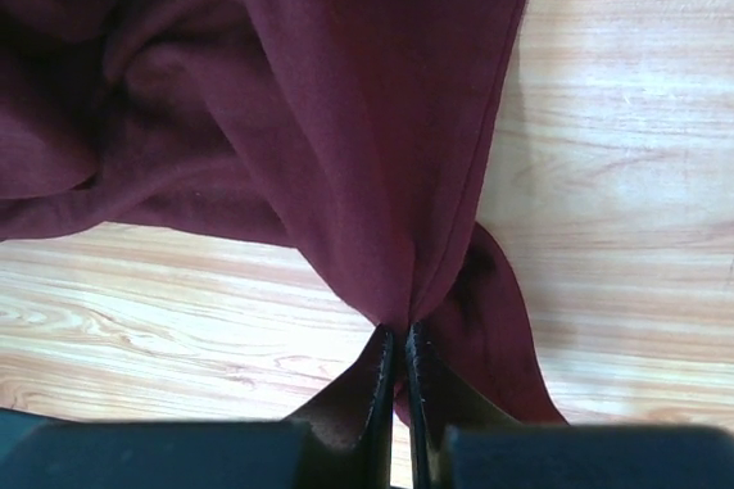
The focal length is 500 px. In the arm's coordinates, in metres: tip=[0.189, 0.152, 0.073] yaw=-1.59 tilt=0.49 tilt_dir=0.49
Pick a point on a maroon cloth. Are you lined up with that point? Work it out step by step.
Maroon cloth: at (306, 107)
Where the gripper would land: (414, 309)
Gap right in the image ≈ -0.037 m
Gap up in the image ≈ 0.062 m
Image right, in the arm's axes = (cos(yaw), sin(yaw)) = (cos(-1.59), sin(-1.59)) = (-0.019, -1.000)
Image up, in the arm's axes = (-sin(yaw), cos(yaw)) = (1.000, -0.019)
Move = gap right × image right + gap up × image up = -0.037 × (-0.019, -1.000) + 0.062 × (1.000, -0.019) = (0.063, 0.036) m
Target = tip + move = (0.189, 0.152) + (0.063, 0.036) = (0.252, 0.188) m
Length of the move = √(0.063² + 0.036²) = 0.073 m
Lined up (within 0.02 m)? 0.073 ≥ 0.02, so no
